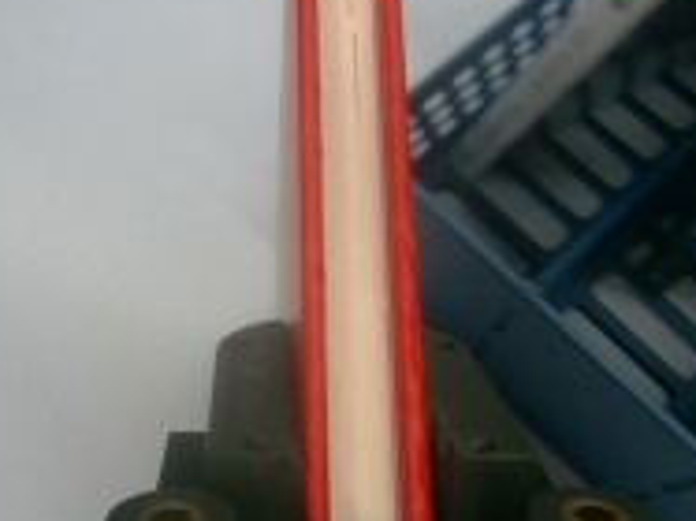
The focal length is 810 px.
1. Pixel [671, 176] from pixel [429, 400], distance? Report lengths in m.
0.351 m
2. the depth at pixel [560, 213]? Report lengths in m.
0.395 m
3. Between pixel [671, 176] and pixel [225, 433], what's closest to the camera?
pixel [225, 433]
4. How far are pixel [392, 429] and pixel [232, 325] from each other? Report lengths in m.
0.288 m
